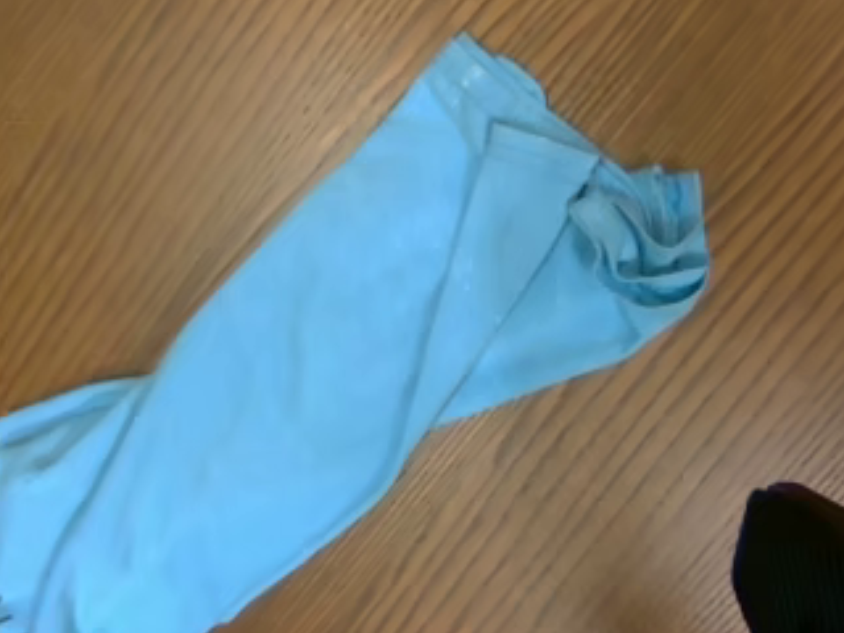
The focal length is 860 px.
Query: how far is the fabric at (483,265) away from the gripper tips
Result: approx 31.5 centimeters
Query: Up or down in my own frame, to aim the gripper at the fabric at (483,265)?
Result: down
